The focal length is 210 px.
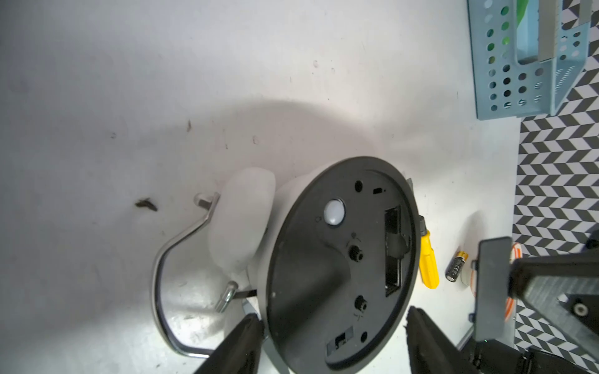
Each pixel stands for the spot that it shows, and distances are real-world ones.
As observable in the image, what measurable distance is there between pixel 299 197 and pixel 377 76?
165 millimetres

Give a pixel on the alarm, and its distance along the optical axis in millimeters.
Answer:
(324, 259), 113 millimeters

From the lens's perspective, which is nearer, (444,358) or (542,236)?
(444,358)

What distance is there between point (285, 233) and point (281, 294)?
0.027m

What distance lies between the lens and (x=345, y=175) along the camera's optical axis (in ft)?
0.385

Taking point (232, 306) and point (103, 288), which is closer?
point (103, 288)

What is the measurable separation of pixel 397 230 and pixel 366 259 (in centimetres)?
3.4

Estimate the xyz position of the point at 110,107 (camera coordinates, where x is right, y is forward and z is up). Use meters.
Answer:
(-0.091, 0.097, 0.037)

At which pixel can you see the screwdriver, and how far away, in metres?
[428,262], 0.252 metres

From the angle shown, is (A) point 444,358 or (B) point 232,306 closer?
(A) point 444,358

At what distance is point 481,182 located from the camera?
373 millimetres

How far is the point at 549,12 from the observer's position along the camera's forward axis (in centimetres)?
23.5

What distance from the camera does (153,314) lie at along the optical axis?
4.39 inches

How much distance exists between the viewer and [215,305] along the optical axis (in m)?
0.130

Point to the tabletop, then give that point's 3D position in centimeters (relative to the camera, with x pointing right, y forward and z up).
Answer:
(129, 80), at (-8.5, 10.0, 5.0)

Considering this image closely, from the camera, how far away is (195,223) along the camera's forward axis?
120 millimetres

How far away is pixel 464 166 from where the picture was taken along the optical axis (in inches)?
12.97

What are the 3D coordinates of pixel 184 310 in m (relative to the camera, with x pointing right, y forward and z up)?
(-0.070, 0.120, -0.064)

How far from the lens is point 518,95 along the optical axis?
285 millimetres

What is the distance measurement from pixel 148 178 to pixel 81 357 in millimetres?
83
